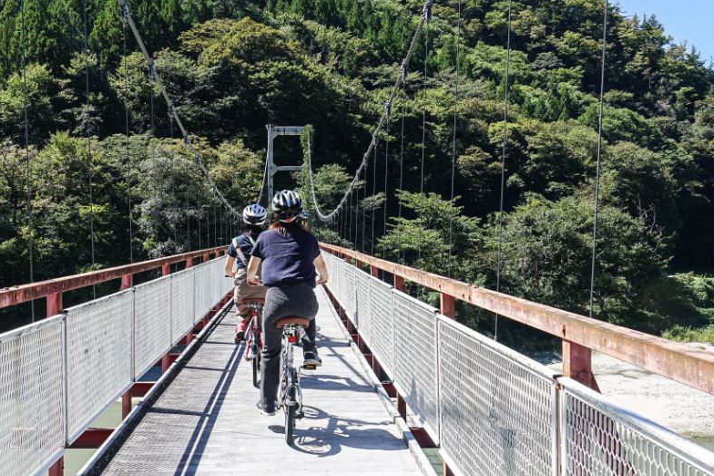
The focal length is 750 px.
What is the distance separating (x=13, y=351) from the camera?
2.26 m

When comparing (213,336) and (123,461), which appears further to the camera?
(213,336)

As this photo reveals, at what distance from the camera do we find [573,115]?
54.2 meters

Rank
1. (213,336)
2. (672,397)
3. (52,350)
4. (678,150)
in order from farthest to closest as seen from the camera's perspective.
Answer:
(678,150) → (672,397) → (213,336) → (52,350)

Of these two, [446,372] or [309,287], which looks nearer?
[446,372]

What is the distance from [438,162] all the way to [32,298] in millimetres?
42264

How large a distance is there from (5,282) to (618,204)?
1181 inches

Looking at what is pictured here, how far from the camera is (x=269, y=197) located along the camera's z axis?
1258 inches

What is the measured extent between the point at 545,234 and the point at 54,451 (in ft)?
101

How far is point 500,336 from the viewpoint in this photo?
30.0m

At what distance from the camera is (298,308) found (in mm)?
3551

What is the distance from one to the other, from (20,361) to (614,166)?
4261cm

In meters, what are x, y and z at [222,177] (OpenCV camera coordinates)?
(-5.37, -2.40, 29.87)

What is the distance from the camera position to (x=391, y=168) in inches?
1743

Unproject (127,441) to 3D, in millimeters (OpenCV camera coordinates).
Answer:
(-1086, 961, 3431)

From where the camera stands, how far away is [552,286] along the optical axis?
3138 cm

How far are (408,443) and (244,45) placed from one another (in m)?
41.4

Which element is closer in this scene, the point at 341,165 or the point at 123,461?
the point at 123,461

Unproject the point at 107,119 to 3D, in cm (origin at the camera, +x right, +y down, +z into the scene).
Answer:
(-1249, -591, 3724)

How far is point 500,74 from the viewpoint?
161 feet

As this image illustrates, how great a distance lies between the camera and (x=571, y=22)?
4844cm

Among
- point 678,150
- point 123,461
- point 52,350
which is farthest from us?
point 678,150

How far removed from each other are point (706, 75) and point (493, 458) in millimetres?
61461
